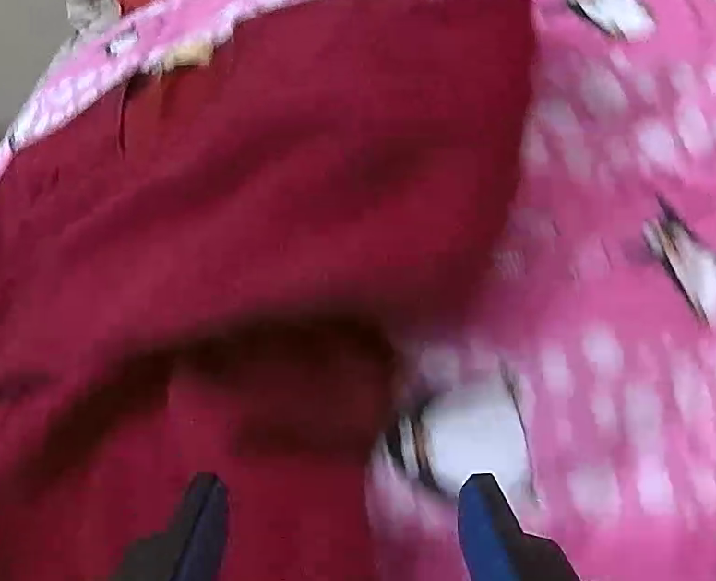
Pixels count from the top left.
Looking through the camera, the spot at pixel (710, 205) is about 0.200 metres away.
In this photo, of the spot at pixel (607, 187) and the spot at pixel (17, 338), the one closer to the camera is the spot at pixel (607, 187).
Of the spot at pixel (329, 332) and the spot at pixel (53, 216), the lower depth value goes to the spot at pixel (329, 332).
Of the spot at pixel (53, 477) and the spot at pixel (579, 453), the camera is closer to the spot at pixel (579, 453).
The segment joining the spot at pixel (53, 216) and the spot at pixel (53, 477) has a length of 0.178 metres.
